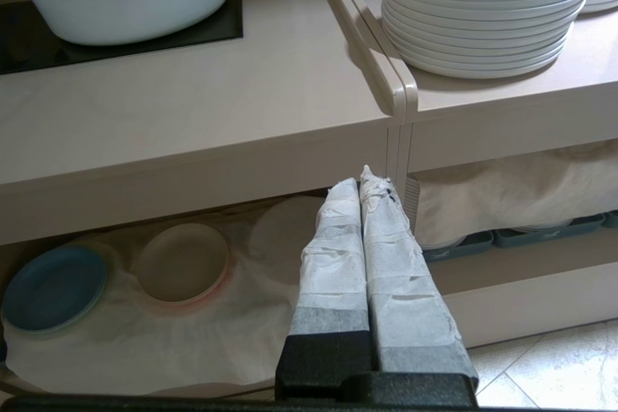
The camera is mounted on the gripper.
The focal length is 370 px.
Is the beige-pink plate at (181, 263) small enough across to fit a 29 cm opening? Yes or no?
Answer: Yes
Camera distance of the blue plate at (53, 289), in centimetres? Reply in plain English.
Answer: It's 77.8 cm away.
